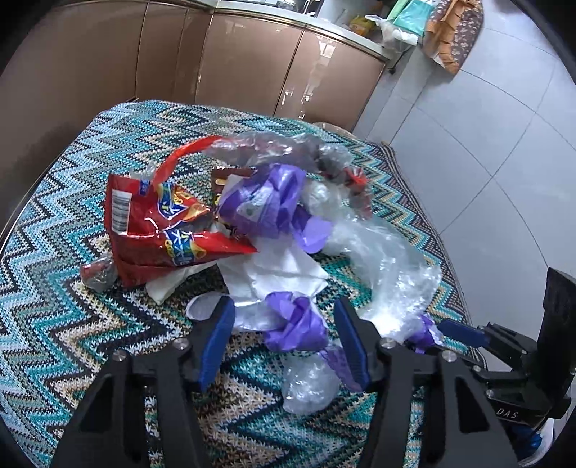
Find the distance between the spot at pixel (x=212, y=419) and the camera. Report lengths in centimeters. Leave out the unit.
10.0
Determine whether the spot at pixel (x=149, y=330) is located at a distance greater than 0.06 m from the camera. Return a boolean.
True
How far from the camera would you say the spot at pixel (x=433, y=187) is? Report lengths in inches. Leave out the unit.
27.7
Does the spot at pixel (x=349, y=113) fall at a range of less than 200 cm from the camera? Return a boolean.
True
